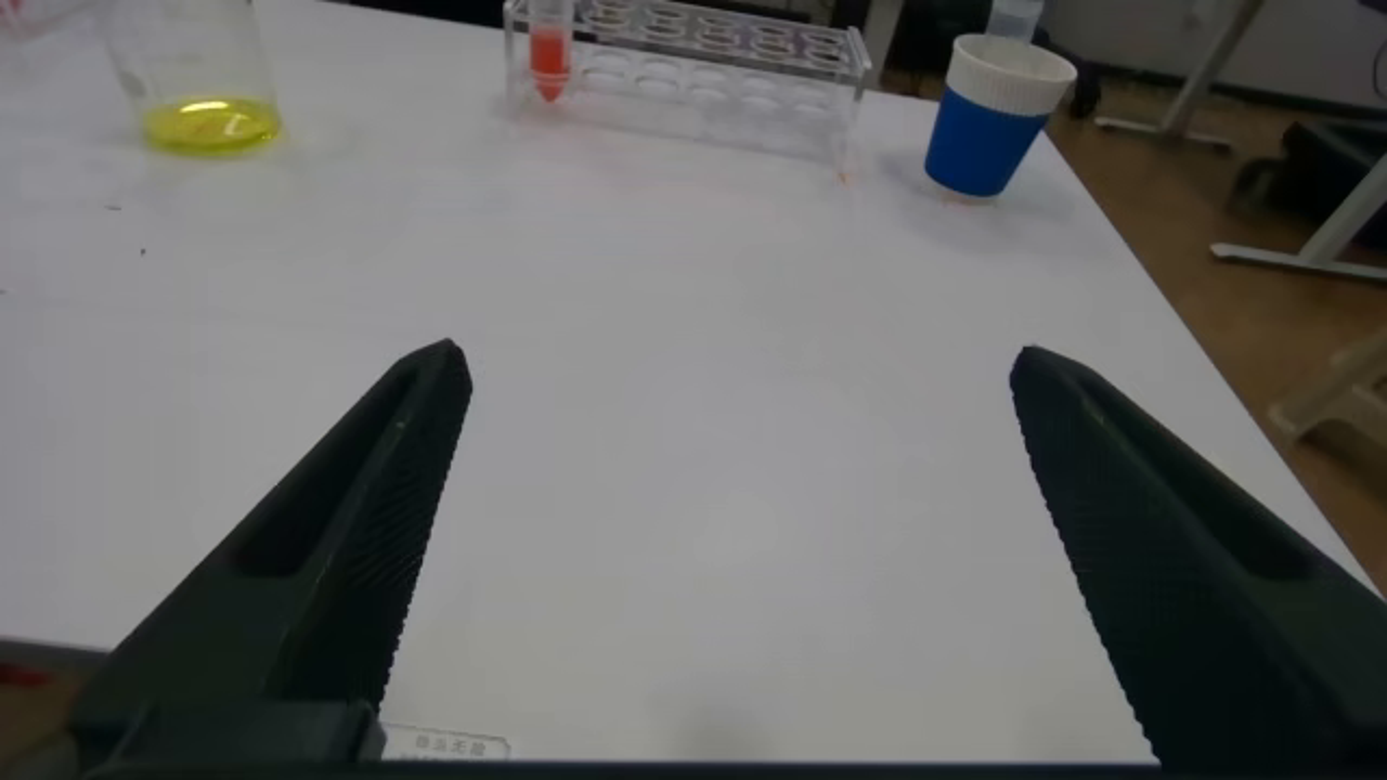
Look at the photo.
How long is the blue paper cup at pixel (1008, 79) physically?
10 cm

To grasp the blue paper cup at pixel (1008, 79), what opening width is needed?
7 cm

